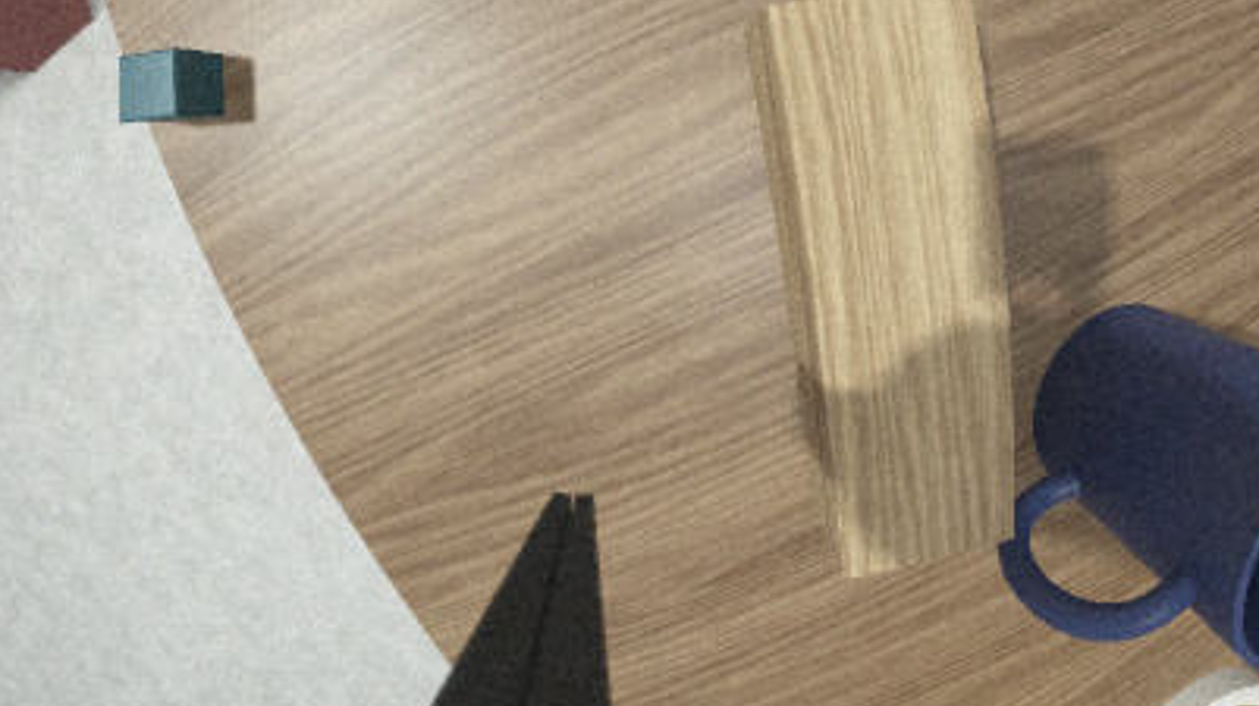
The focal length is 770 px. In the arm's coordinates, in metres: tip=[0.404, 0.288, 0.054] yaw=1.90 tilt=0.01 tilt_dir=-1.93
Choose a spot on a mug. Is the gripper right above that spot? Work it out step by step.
Mug: at (1213, 484)
Spot straight below the gripper: (615, 321)
Error right in the image ≈ 0.141 m
Error up in the image ≈ -0.017 m
Image right, in the arm's axes = (cos(yaw), sin(yaw)) = (cos(1.90), sin(1.90)) = (-0.323, 0.946)
Image up, in the arm's axes = (-sin(yaw), cos(yaw)) = (-0.946, -0.323)
Move = error right × image right + error up × image up = 0.141 × (-0.323, 0.946) + (-0.017) × (-0.946, -0.323) = (-0.029, 0.139) m
New position = tip + move = (0.404, 0.288) + (-0.029, 0.139) = (0.375, 0.427) m
Length of the move = √((-0.029)² + 0.139²) = 0.142 m
Lined up (within 0.02 m)? 0.142 ≥ 0.02, so no
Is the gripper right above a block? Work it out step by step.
Block: at (890, 268)
Spot straight below the gripper: (615, 321)
Error right in the image ≈ 0.067 m
Error up in the image ≈ 0.026 m
Image right, in the arm's axes = (cos(yaw), sin(yaw)) = (cos(1.90), sin(1.90)) = (-0.323, 0.946)
Image up, in the arm's axes = (-sin(yaw), cos(yaw)) = (-0.946, -0.323)
Move = error right × image right + error up × image up = 0.067 × (-0.323, 0.946) + 0.026 × (-0.946, -0.323) = (-0.046, 0.055) m
New position = tip + move = (0.404, 0.288) + (-0.046, 0.055) = (0.358, 0.343) m
Length of the move = √((-0.046)² + 0.055²) = 0.072 m
Lined up (within 0.02 m)? 0.072 ≥ 0.02, so no
